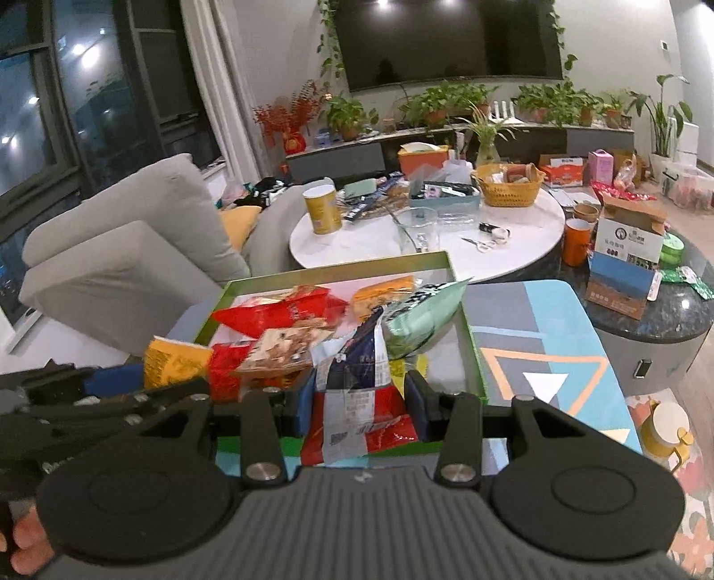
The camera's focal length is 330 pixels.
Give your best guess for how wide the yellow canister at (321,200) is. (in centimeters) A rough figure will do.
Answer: I'd put it at 7 cm.
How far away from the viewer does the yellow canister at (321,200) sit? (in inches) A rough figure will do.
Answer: Maybe 32 in.
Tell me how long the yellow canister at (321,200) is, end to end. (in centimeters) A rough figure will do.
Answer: About 13 cm, I think.
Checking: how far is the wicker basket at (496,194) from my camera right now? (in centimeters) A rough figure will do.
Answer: Roughly 77 cm from the viewpoint.
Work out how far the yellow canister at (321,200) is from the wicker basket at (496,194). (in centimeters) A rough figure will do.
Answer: Around 45 cm.
